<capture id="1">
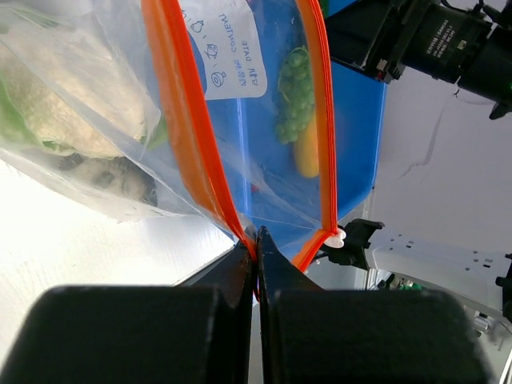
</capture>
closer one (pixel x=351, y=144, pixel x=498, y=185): Pixel x=351, y=144.
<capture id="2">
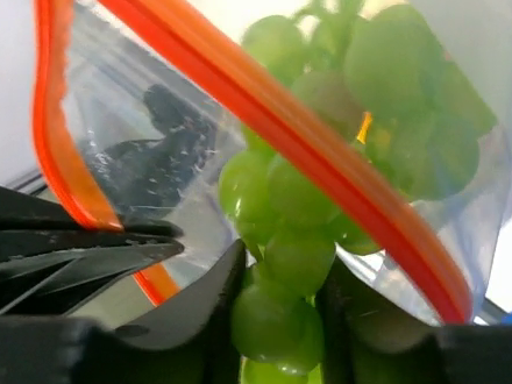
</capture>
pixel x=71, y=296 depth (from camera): 8.0 in.
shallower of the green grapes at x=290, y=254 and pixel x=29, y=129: The green grapes at x=290, y=254.
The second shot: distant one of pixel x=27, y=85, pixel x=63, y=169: Pixel x=27, y=85.
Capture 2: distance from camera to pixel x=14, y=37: 24.1 in.
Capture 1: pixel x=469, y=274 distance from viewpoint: 16.9 in.
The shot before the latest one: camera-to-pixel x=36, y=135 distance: 9.7 in.
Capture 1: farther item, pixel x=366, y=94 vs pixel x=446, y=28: Pixel x=366, y=94.
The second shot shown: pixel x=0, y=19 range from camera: 23.0 in.
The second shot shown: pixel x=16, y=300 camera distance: 7.3 in.
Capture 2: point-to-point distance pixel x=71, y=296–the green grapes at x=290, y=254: 5.0 in.
